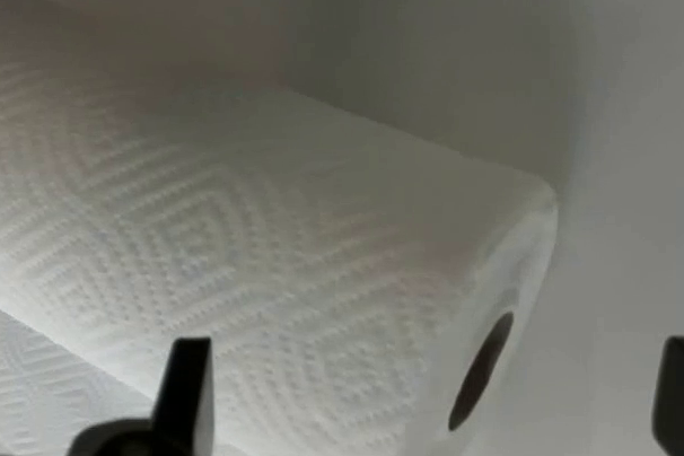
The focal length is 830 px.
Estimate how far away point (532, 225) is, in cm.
25.4
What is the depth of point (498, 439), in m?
0.337
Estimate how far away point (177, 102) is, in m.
0.273
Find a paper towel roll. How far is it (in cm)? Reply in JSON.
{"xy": [156, 202], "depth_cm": 25.5}
